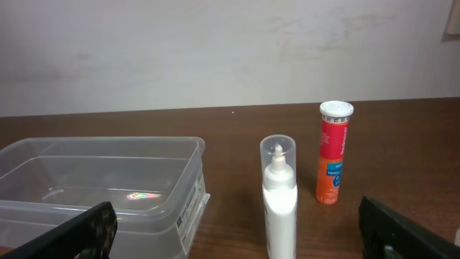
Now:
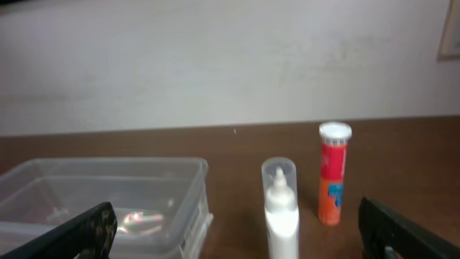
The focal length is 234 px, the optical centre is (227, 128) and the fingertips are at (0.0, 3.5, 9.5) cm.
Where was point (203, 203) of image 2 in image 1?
[199, 182]
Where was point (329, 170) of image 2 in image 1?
[329, 149]
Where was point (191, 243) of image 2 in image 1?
[187, 221]
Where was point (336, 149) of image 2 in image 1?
[337, 127]
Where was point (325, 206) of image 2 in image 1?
[323, 185]
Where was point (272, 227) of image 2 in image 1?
[270, 205]
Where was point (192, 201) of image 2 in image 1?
[189, 179]
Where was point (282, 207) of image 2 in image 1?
[280, 184]
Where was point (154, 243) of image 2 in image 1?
[149, 220]
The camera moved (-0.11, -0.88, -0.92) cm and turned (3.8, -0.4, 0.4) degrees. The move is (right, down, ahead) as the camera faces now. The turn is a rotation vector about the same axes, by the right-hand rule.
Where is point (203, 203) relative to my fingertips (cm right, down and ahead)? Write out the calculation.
In image 1: (199, 182)
Lens distortion: small
Without the rotation = (199, 182) rotated by (-3.8, 0.4, -0.4) degrees = (201, 199)
Shift in y = 199 − 203 = -4 px, too small to triangulate
Depth by eye ≈ 30.4 cm
Right of the camera = (x − centre x) × depth / focal length = (203 − 227) × 30.4 / 234 = -3.1 cm
Down from the camera = (y − centre y) × depth / focal length = (203 − 128) × 30.4 / 234 = 9.7 cm
From the fingertips = (right, down, depth) − fingertips = (-3.1, 9.7, 30.4) − (0.0, 3.5, 9.5) = (-3.1, 6.2, 20.9) cm
Is that point where the fingertips would close? no
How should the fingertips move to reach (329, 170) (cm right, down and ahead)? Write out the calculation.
In image 1: (329, 149)
Lens distortion: small
Without the rotation = (329, 149) rotated by (-3.8, 0.4, -0.4) degrees = (332, 164)
Shift in y = 164 − 170 = -6 px, too small to triangulate
Depth by eye ≈ 27.8 cm
Right of the camera = (x − centre x) × depth / focal length = (329 − 227) × 27.8 / 234 = 12.1 cm
Down from the camera = (y − centre y) × depth / focal length = (170 − 128) × 27.8 / 234 = 5.0 cm
From the fingertips = (right, down, depth) − fingertips = (12.1, 5.0, 27.8) − (0.0, 3.5, 9.5) = (12.1, 1.5, 18.3) cm
Is that point where the fingertips would close? no
